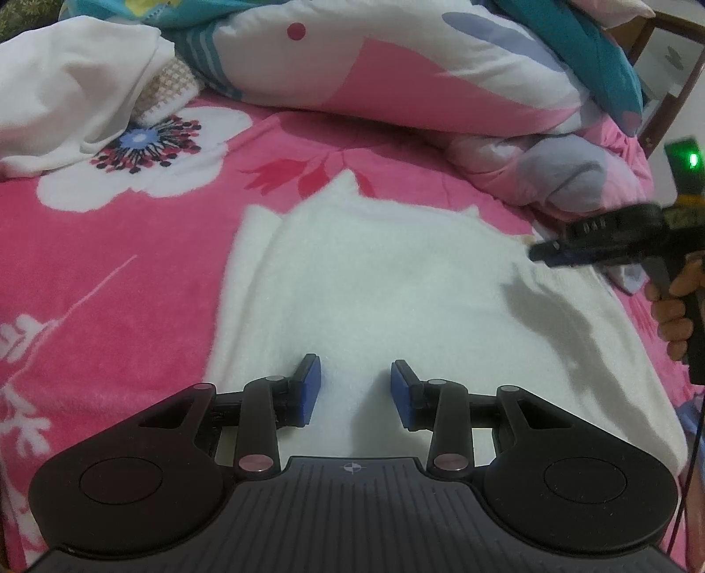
Not the pixel distance, the real one: how far is the pink flowered bed cover at 110,273 from pixel 144,426, in millimeters?

143mm

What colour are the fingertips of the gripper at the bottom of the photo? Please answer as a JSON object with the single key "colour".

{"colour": "blue"}

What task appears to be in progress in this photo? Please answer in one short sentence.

A piece of cloth on a bed appears to be being folded or spread out with grippers.

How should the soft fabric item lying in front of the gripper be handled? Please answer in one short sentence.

It should be grasped gently by an edge or fold and lifted slowly, so that it does not bunch up or snag.

